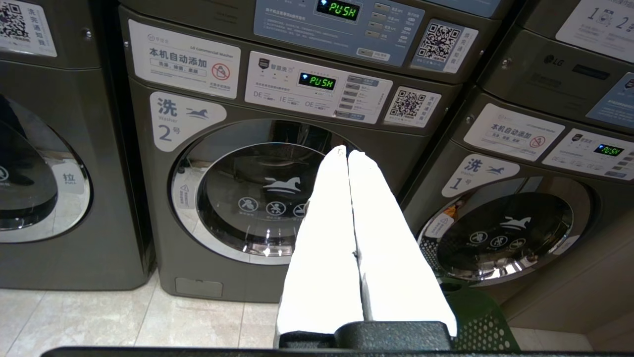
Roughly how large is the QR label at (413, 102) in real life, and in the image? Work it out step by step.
Physical span: about 8.3 cm
Opposite edges: (409, 125), (416, 89)
Span in pixels = sqrt((416 - 409)^2 + (125 - 89)^2) = 37 px
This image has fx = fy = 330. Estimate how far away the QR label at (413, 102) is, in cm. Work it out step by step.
Distance from the camera = focal length * physical span / span in pixels = 330 * 8.3 / 37 = 74.0 cm
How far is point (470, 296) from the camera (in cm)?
119.5
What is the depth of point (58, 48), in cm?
57.0
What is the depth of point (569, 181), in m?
0.85
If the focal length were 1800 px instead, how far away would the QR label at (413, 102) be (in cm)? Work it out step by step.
Distance from the camera = focal length * physical span / span in pixels = 1800 * 8.3 / 37 = 403.8 cm
